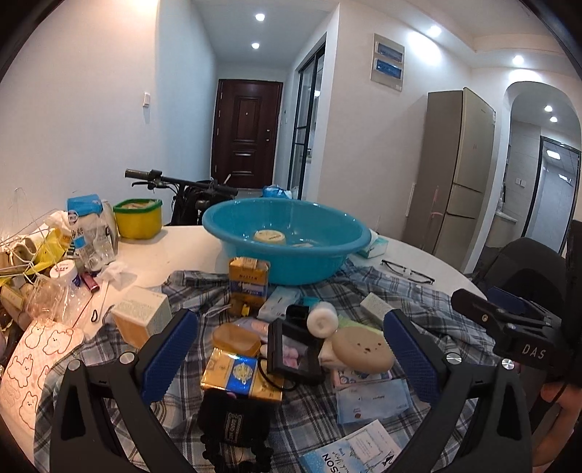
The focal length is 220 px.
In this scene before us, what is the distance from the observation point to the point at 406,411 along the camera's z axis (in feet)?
0.603

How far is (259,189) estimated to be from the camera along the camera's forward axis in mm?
4240

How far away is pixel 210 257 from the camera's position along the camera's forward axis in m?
0.473

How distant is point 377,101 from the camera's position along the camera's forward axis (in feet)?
4.702

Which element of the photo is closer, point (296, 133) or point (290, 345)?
point (290, 345)

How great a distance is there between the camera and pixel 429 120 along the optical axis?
148.6 centimetres

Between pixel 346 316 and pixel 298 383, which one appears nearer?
pixel 298 383

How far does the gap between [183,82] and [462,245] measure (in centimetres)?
301.4

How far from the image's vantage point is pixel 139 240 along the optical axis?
493 millimetres

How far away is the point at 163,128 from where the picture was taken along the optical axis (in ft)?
4.491

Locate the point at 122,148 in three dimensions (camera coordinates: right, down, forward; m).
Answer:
(-0.891, -0.514, 0.850)

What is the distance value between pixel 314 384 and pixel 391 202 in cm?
195.0

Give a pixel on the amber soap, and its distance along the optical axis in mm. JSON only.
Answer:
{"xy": [236, 338], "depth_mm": 256}

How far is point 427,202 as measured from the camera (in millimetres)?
1641

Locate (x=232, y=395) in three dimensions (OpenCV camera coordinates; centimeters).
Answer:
(-5.7, 14.8, 17.8)

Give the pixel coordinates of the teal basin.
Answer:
(284, 240)

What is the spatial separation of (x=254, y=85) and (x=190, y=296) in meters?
4.254

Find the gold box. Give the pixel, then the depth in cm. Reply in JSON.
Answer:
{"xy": [240, 375], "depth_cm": 20.3}

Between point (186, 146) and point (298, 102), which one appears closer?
point (186, 146)

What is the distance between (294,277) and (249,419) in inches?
9.84
